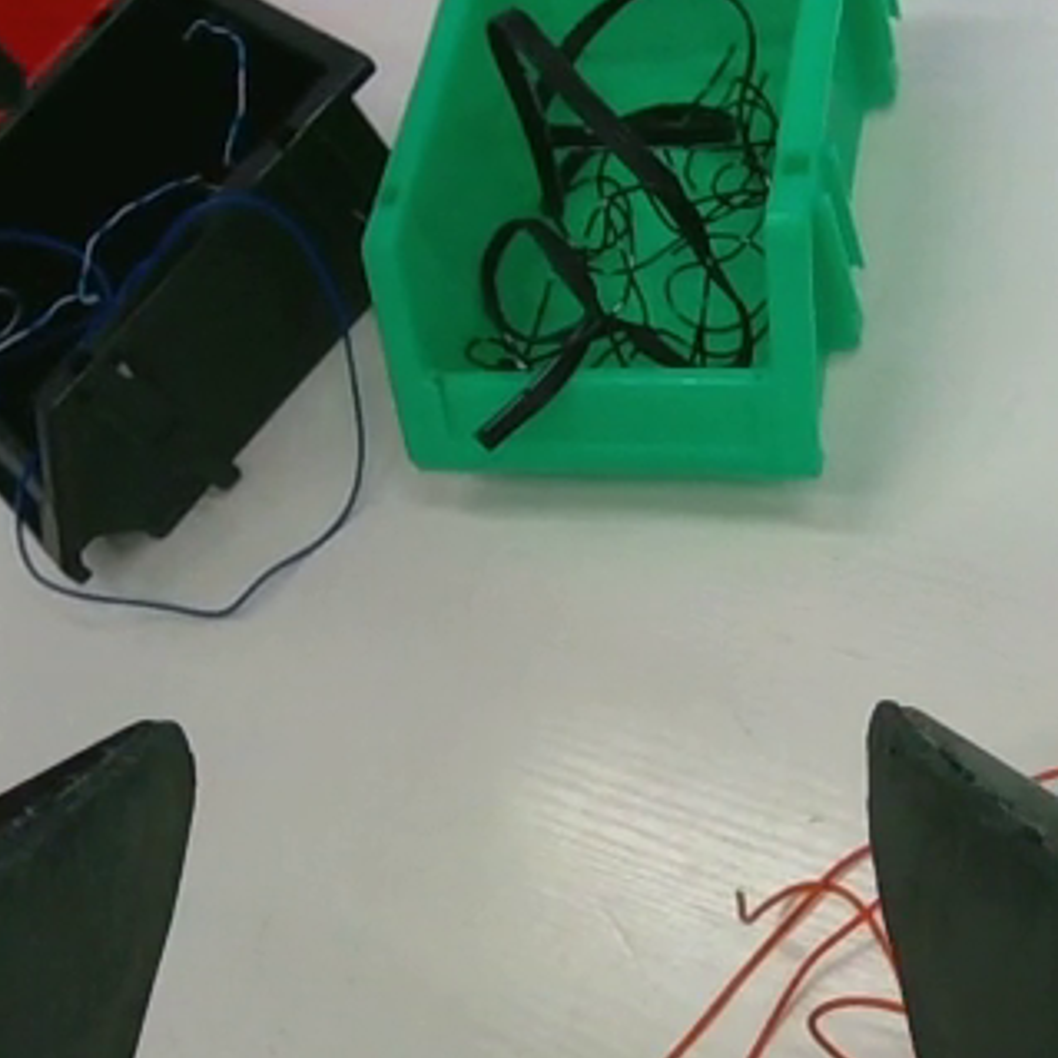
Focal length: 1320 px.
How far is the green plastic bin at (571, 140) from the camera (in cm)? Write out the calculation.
Real size ≈ 12.9 cm
Opposite edges: (399, 140), (857, 140)
Apparent size = 857 − 399 = 458 px
Depth = focal length × real size / apparent size = 1320 × 12.9 / 458 = 37.2 cm
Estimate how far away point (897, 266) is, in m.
0.379
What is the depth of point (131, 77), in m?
0.452
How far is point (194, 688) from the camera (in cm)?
41.0
